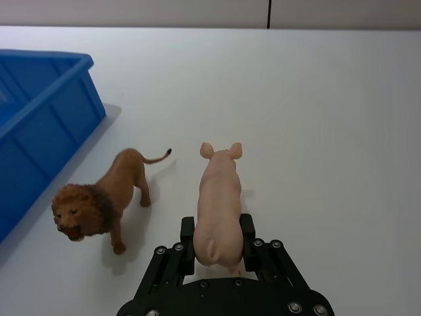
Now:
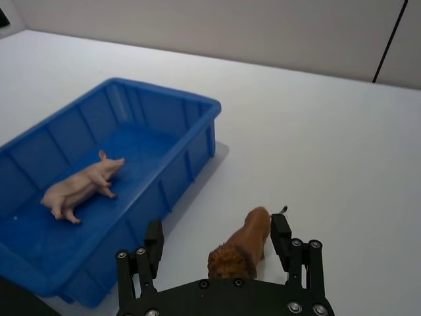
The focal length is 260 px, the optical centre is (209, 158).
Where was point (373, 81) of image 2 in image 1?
[268, 27]
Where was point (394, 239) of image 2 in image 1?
[278, 159]
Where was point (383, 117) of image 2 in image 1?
[274, 56]
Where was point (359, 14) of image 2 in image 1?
out of view
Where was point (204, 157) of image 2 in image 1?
[87, 118]
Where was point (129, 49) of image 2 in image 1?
[15, 28]
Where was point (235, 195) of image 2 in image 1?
hidden
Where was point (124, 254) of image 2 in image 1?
on the gripper
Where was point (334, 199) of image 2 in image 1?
[224, 135]
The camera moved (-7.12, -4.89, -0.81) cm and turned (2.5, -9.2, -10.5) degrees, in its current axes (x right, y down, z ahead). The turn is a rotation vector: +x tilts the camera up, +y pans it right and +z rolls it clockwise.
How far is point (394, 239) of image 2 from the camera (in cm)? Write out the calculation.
In image 1: (278, 159)
Lens distortion: small
Without the rotation = (278, 159) rotated by (-2.5, 9.2, 10.5) degrees = (323, 188)
Disparity in x = 323 − 394 = -71 px
Pixels from centre = 323 − 209 = 114 px
Depth = (focal length × move right − pixels from centre × move ahead) / disparity = (260 × (-7.12) − 114 × (-0.81)) / (-71) = (-1851.2 − (-92.34)) / (-71) = -1758.86 / (-71) = 24.8 cm
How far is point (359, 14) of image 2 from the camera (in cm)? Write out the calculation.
In image 1: out of view, so can't triangulate
Depth ≈ 39.5 cm
